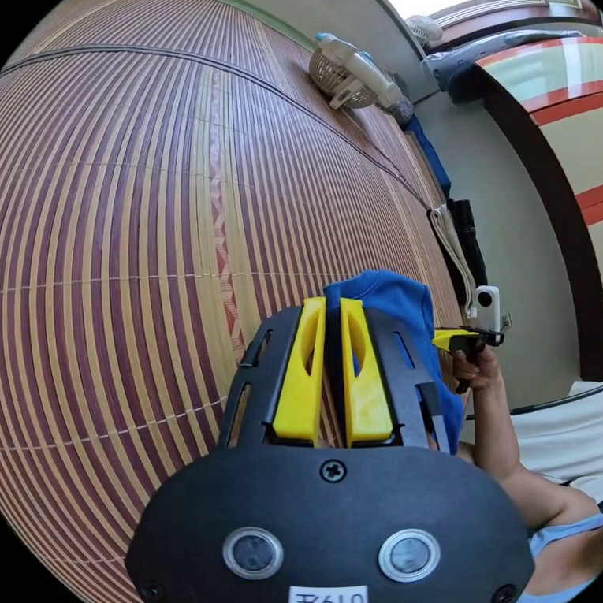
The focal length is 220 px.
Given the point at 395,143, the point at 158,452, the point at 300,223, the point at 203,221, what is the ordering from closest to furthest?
the point at 158,452 < the point at 203,221 < the point at 300,223 < the point at 395,143

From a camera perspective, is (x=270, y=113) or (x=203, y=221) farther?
(x=270, y=113)

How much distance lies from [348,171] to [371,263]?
0.324 metres

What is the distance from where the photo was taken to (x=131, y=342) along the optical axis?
187 millimetres

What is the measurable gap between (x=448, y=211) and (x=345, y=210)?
3.464 ft

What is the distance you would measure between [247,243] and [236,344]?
140 mm

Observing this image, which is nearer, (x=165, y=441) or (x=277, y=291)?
(x=165, y=441)

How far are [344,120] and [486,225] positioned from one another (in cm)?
242.3

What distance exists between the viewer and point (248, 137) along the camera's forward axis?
1.185 ft

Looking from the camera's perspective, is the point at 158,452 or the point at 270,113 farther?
the point at 270,113

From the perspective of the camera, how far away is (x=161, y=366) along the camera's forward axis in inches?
7.86

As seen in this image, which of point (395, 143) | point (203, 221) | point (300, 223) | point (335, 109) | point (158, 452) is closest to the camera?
point (158, 452)

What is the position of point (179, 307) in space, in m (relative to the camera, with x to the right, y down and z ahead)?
(-0.137, 0.006, 0.228)

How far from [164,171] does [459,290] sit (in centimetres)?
148.8

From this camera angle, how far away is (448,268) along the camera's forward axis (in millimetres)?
1168

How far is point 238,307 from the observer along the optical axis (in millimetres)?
273

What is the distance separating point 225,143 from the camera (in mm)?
323

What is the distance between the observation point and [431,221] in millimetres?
1184

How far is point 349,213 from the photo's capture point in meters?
0.525

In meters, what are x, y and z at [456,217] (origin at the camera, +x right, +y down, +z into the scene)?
(0.953, -0.533, 1.096)

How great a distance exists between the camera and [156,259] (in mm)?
222

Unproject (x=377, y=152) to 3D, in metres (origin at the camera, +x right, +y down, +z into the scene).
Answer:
(0.358, -0.746, 0.911)

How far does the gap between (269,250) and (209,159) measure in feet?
0.590
